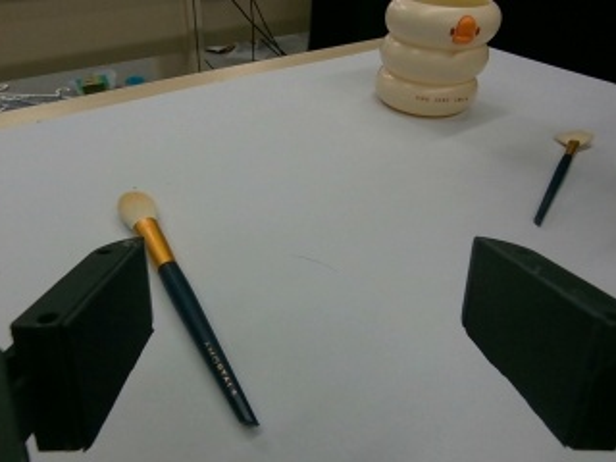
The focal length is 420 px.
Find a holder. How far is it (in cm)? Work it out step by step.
Position in the image: (439, 58)
Opposite edges: (380, 48), (485, 62)
Apparent size = √((485 − 380)² + (62 − 48)²) = 106 px
Real size ≈ 9.6 cm
Distance from the camera = focal length × real size / apparent size = 420 × 9.6 / 106 = 38.0 cm
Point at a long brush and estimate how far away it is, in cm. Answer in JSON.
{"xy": [189, 312], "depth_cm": 20.7}
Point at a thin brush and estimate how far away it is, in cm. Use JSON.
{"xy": [561, 178], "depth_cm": 32.4}
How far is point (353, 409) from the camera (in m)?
0.178
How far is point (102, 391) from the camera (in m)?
0.074
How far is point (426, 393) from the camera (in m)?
0.186
